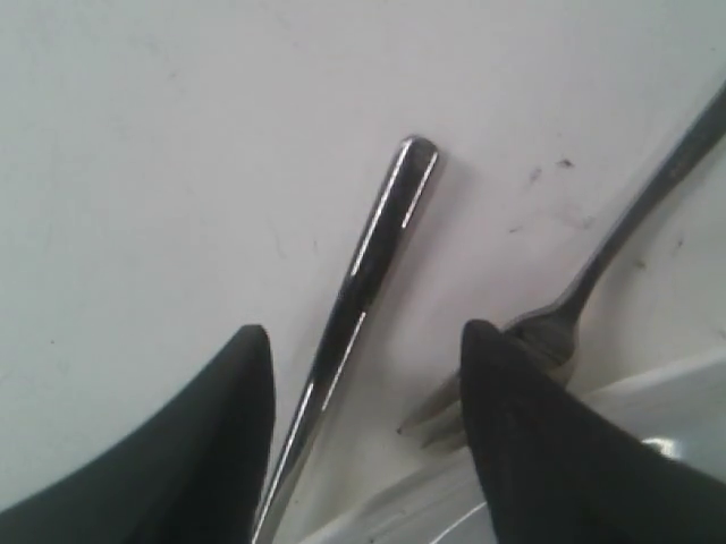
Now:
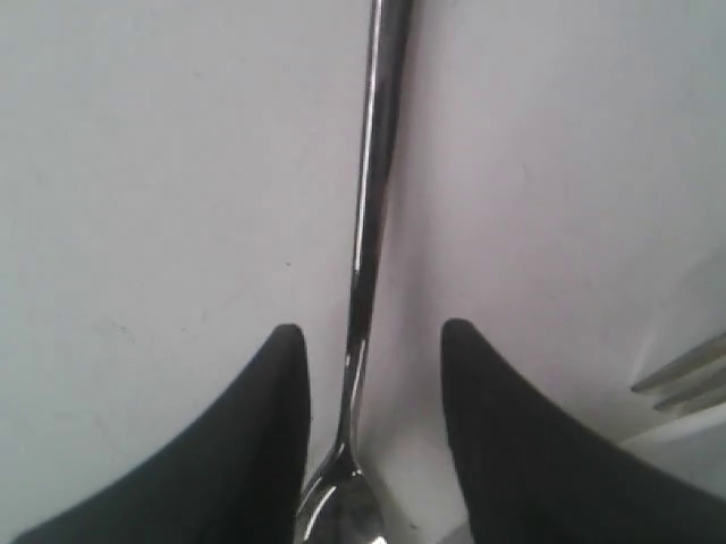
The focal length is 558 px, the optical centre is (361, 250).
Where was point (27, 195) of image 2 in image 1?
out of view
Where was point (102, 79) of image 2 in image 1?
out of view
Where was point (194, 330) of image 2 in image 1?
out of view
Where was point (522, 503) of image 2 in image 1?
on the gripper
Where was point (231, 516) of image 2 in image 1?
on the gripper
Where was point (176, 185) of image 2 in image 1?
out of view
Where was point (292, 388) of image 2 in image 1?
on the gripper
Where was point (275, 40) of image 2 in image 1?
out of view
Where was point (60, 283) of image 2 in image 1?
out of view
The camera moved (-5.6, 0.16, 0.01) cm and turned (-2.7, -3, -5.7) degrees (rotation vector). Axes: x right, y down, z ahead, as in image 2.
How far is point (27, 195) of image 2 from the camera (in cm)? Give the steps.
Same point in image 1: out of view, so can't triangulate
Depth by eye ~ 15.0 cm
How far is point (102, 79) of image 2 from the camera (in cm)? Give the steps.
Same point in image 1: out of view, so can't triangulate
Depth by eye ~ 14.3 cm
